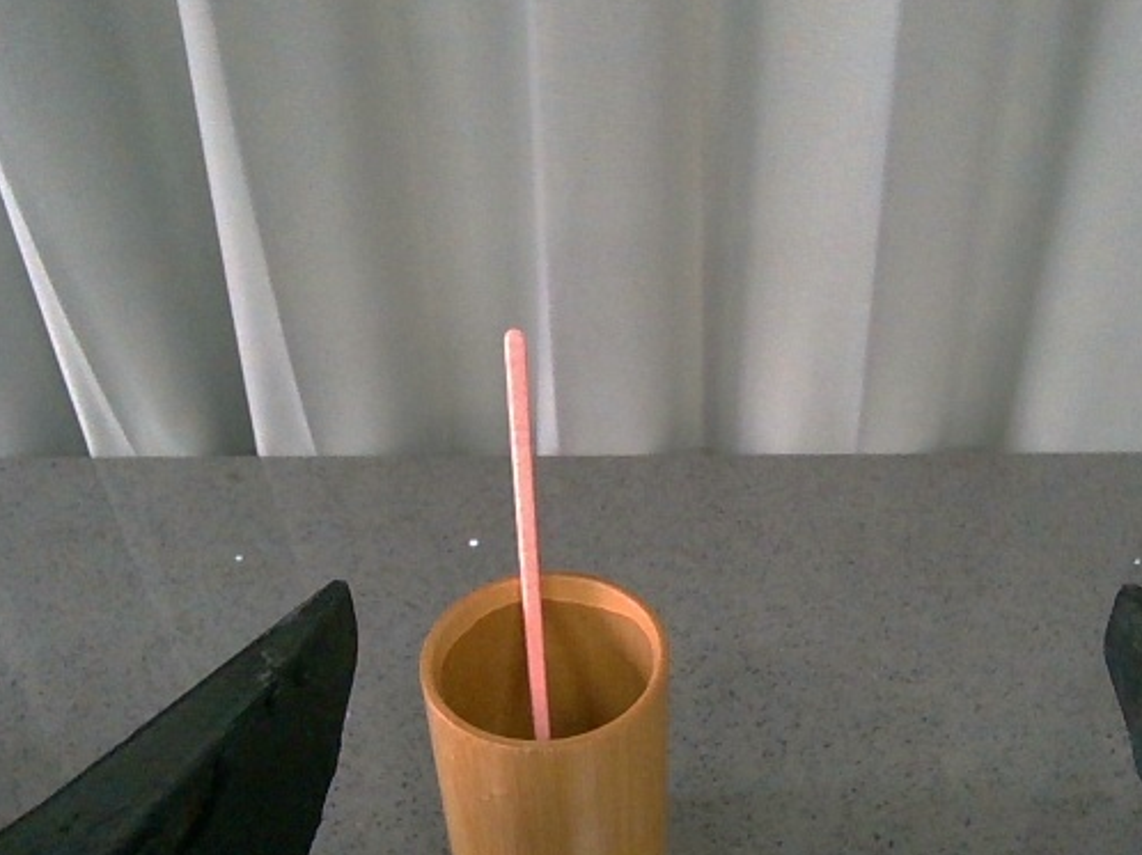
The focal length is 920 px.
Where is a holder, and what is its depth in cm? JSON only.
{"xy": [549, 762], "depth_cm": 27.0}
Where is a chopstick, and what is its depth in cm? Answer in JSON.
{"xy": [526, 532], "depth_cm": 32.6}
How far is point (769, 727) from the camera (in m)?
0.44
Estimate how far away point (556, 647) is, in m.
0.34
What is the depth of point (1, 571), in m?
0.55
